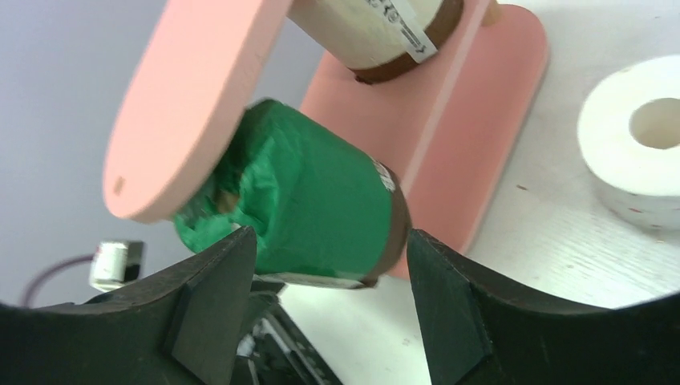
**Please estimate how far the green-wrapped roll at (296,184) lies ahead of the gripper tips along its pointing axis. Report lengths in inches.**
1.8in or so.

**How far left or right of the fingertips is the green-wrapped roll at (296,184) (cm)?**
From here, 2.0cm left.

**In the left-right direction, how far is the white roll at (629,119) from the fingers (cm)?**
22.6cm right to line up with the white roll at (629,119).

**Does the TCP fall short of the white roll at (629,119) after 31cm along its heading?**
No.

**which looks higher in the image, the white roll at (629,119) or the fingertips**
The white roll at (629,119) is higher in the image.

